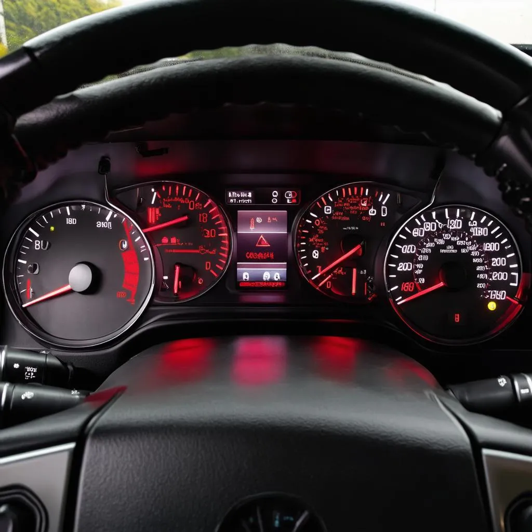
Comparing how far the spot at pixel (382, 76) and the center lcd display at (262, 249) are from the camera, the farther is the center lcd display at (262, 249).
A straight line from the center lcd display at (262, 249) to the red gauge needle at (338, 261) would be 58 mm long.
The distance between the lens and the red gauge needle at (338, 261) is 652 mm.
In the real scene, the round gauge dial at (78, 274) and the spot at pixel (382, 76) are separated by 333 mm, point to point.
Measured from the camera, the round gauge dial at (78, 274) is 628 mm away.
